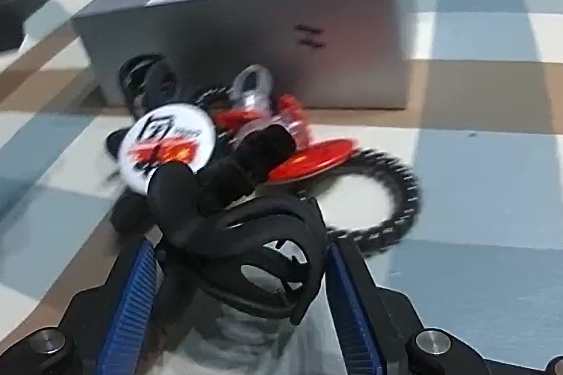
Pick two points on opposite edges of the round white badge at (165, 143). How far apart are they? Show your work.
Actual size ≈ 4.4 cm
Edge pixels: (118, 165), (212, 123)
Size in pixels = √((212 - 118)² + (165 - 123)²) = 103 px
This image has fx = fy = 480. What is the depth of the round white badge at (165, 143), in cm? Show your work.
Depth = focal length × actual size / size in pixels = 480 × 4.4 / 103 = 20.5 cm
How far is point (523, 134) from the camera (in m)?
0.182
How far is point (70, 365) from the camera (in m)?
0.070
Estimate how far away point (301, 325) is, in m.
0.141
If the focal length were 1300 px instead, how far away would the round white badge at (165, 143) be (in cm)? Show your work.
Depth = focal length × actual size / size in pixels = 1300 × 4.4 / 103 = 55.5 cm
